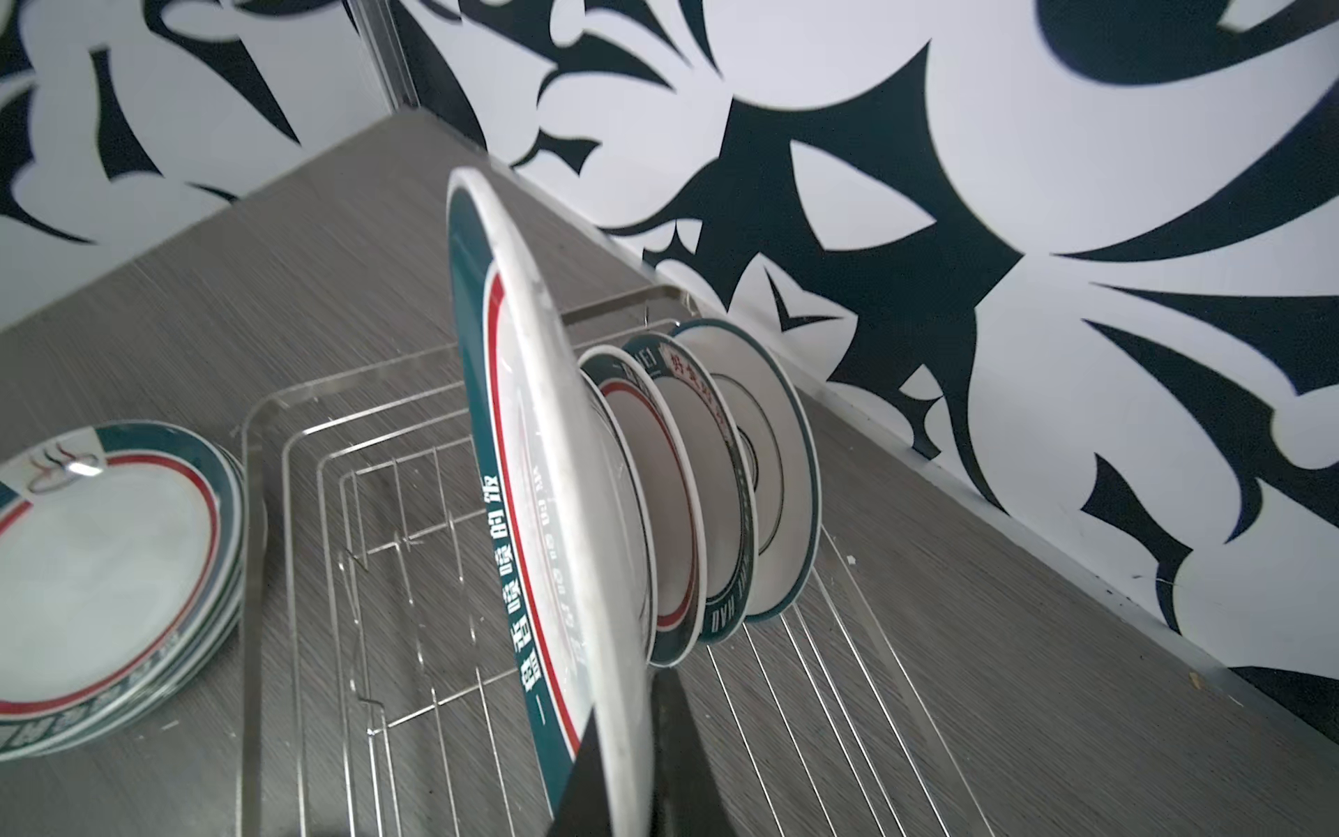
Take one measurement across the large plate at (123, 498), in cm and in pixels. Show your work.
True span ≈ 19.3 cm
Edges: (120, 423), (120, 707)
Span in pixels = 707 - 423 = 284 px
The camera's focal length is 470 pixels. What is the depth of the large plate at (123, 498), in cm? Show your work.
Depth = focal length · true span / span in pixels = 470 · 19.3 / 284 = 31.9 cm
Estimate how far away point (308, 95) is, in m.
0.58
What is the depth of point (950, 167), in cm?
30.4
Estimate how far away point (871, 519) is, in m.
0.40
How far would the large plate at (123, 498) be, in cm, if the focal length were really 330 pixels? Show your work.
Depth = focal length · true span / span in pixels = 330 · 19.3 / 284 = 22.4 cm
